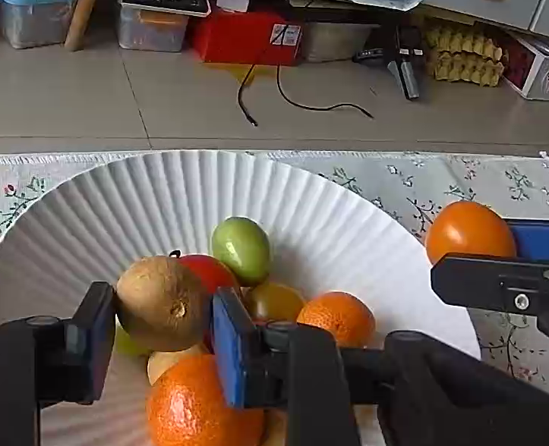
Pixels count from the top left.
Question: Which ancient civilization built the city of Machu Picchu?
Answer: Machu Picchu was built by the Inca civilization.

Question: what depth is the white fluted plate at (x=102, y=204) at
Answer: about 251 millimeters

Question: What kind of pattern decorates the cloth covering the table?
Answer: A floral pattern

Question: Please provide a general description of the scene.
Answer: A black gripper holds a round brown item above a large white dish containing assorted fruit-like items in orange, red and green. The dish rests on a cloth-covered table, and another orange item is near a second gripper on the right. Boxes, containers and dark cables can be seen on the tiled floor in the background.

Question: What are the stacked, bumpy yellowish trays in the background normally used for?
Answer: Holding eggs

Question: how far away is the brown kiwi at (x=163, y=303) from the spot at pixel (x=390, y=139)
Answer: about 1052 millimeters

